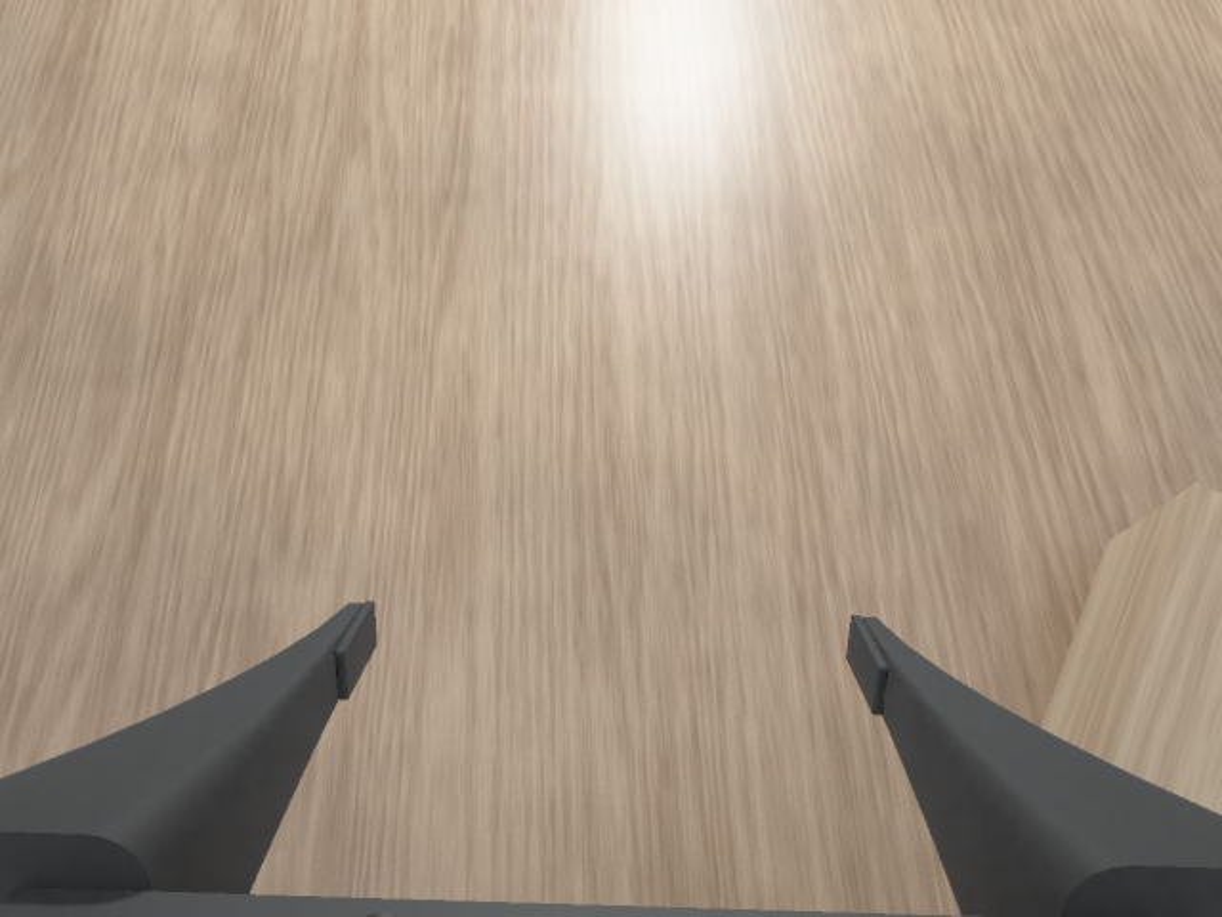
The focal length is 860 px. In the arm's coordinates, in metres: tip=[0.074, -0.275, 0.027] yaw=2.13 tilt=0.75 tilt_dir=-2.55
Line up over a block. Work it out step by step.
Block: at (1152, 652)
Going straight down, the gripper lands at: (616, 694)
Offset right in the picture ≈ 0.096 m
Offset up in the picture ≈ 0.004 m
Picture right, in the arm's axes = (cos(yaw), sin(yaw)) = (cos(2.13), sin(2.13)) = (-0.531, 0.848)
Picture up, in the arm's axes = (-sin(yaw), cos(yaw)) = (-0.848, -0.531)
Move = offset right × picture right + offset up × picture up = 0.096 × (-0.531, 0.848) + 0.004 × (-0.848, -0.531) = (-0.054, 0.079) m
Target = tip + move = (0.074, -0.275) + (-0.054, 0.079) = (0.020, -0.196) m
Distance to move = √((-0.054)² + 0.079²) = 0.096 m
Lined up already (within 0.02 m)? 0.096 ≥ 0.02, so no
